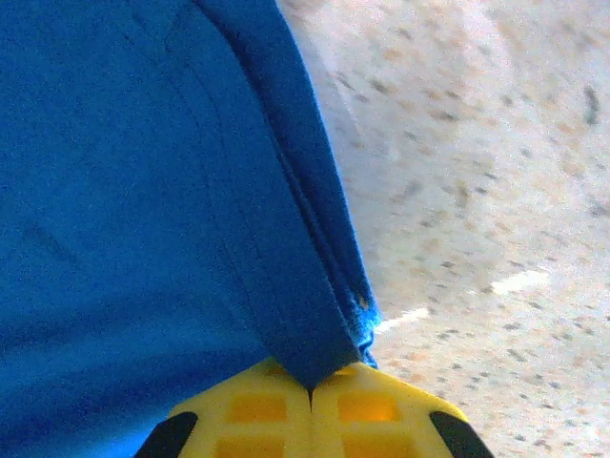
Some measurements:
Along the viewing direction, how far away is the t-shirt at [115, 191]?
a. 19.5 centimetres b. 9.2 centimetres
b
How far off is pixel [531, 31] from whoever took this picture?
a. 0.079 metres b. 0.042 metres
a
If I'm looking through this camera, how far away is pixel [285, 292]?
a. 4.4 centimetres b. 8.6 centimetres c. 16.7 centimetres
b
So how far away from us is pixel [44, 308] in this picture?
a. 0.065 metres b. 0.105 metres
b
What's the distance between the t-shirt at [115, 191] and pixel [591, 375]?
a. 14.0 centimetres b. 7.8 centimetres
a
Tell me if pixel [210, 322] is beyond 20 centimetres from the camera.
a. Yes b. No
b
